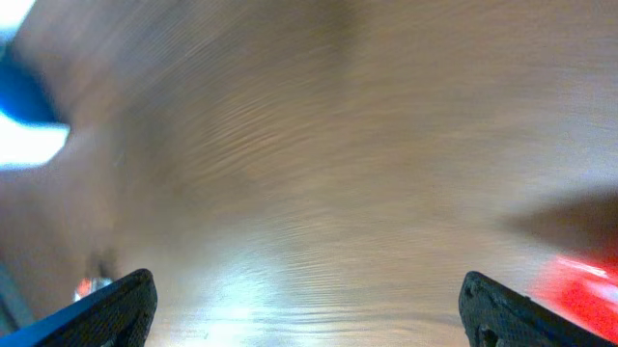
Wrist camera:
farther from camera (pixel column 191, row 99 vs pixel column 530, row 76): pixel column 191, row 99
viewer distance to pixel column 431, row 51 (inches): 7.4
viewer distance to pixel column 215, row 170 (inches): 11.6
more distant of pixel column 410, row 45 / pixel column 318, row 64: pixel column 318, row 64
straight-line distance pixel column 191, row 99 to pixel column 431, row 51 (inches): 8.0
